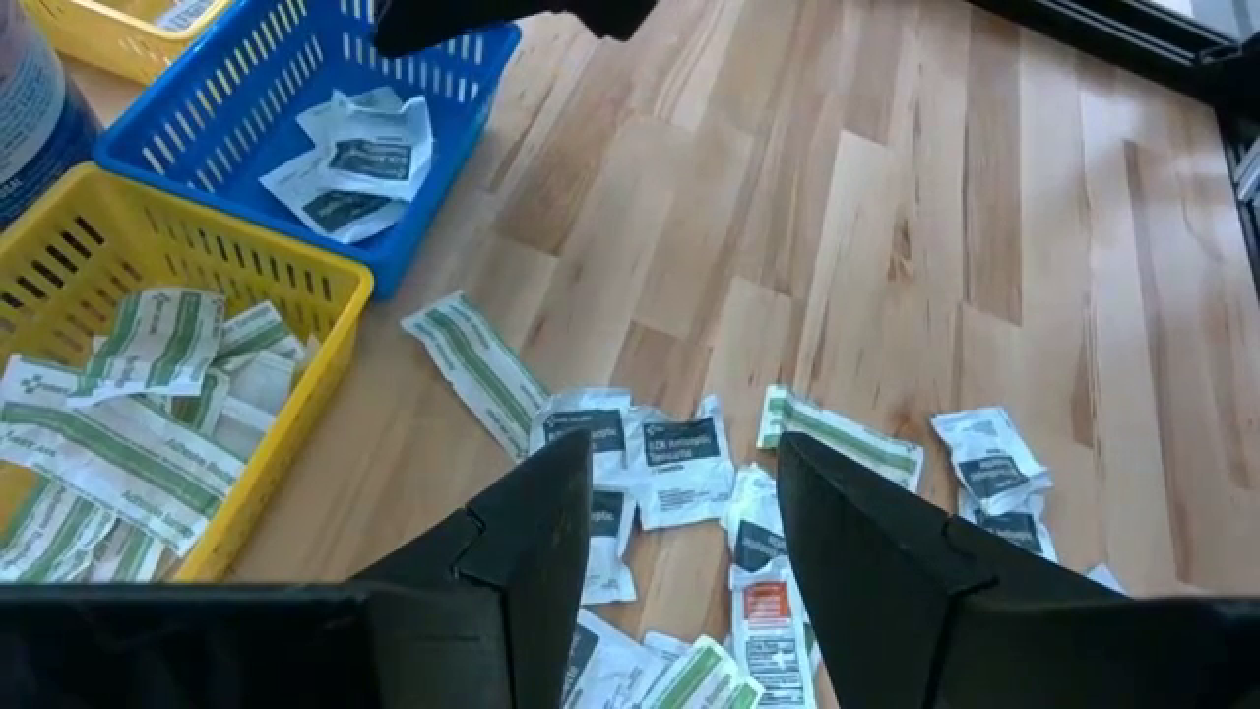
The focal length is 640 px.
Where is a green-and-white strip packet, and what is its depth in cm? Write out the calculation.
Position in the image: (501, 392)
Endpoints: (429, 307), (528, 424)
Apparent span = √((528 − 429)² + (424 − 307)²) = 153 px
Actual span ≈ 7.1 cm
Depth = focal length × actual span / apparent span = 640 × 7.1 / 153 = 29.7 cm
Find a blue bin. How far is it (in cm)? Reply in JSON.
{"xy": [207, 130], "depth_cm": 27.1}
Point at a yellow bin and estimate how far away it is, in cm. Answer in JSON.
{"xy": [111, 239], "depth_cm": 24.2}
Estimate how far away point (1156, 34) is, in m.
0.524
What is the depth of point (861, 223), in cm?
38.0
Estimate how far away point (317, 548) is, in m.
0.242
